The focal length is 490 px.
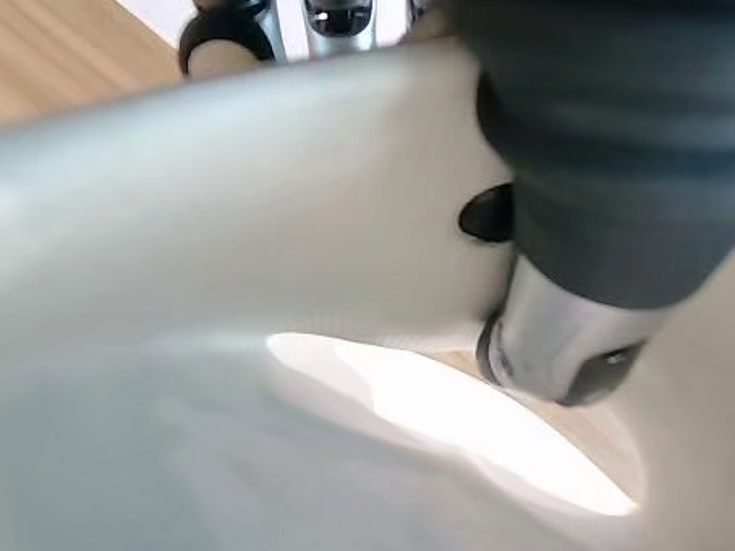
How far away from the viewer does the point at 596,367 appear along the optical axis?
7.1 cm

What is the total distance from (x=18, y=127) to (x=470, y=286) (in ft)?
0.221

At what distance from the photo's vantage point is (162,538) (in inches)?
3.62

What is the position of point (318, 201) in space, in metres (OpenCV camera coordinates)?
(-0.007, -0.010, 0.066)

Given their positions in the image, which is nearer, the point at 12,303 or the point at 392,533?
the point at 12,303

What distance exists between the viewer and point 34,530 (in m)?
0.080

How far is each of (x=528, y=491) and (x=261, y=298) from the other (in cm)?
8.0

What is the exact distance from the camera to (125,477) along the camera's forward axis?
9.1 centimetres

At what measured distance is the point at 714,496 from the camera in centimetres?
9.2

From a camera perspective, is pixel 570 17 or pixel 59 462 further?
pixel 59 462

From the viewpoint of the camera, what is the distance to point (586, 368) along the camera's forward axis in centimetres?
7.1

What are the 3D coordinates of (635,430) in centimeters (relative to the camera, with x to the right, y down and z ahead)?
(5.0, 2.9, 9.4)

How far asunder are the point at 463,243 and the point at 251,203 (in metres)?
0.031

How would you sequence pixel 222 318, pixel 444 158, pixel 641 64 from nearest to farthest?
pixel 641 64 → pixel 444 158 → pixel 222 318

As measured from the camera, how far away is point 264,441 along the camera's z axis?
0.345 feet

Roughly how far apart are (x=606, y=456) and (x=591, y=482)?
10 millimetres

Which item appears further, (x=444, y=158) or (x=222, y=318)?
(x=222, y=318)

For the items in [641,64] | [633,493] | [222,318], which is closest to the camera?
[641,64]

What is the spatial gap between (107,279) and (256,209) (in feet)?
0.088

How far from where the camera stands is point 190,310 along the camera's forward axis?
83 millimetres

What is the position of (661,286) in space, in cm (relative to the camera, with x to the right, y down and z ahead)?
(3.4, 0.1, 5.8)

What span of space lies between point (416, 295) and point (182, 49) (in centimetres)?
6.0

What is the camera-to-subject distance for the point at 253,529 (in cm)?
10.1
